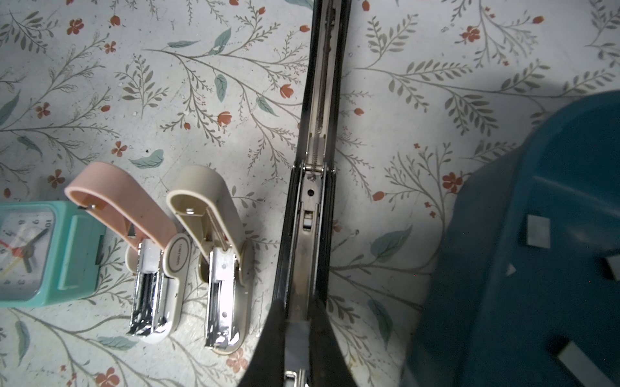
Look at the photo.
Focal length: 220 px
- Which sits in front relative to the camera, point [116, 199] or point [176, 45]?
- Point [116, 199] is closer.
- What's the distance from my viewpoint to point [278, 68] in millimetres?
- 177mm.
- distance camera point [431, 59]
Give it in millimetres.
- Maybe 168mm.
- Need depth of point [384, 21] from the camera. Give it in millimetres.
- The camera is 177mm from point [384, 21].
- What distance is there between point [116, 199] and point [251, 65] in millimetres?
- ~136mm
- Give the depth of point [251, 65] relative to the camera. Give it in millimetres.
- Maybe 179mm.
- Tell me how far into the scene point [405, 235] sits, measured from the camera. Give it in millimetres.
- I'd say 147mm.
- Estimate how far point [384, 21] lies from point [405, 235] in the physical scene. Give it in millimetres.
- 161mm
